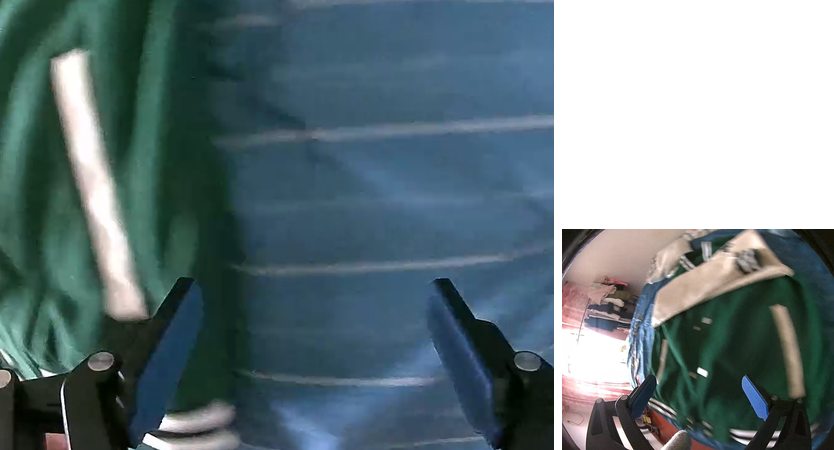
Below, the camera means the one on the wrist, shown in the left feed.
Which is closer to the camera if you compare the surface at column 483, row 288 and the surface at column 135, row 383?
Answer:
the surface at column 135, row 383
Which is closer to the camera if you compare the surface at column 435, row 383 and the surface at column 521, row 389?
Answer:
the surface at column 521, row 389
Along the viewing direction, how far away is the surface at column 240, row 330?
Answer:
0.270 metres
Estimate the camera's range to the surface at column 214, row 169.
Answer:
0.238 metres
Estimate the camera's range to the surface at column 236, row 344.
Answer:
0.272 metres
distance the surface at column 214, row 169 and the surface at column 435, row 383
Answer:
0.213 metres
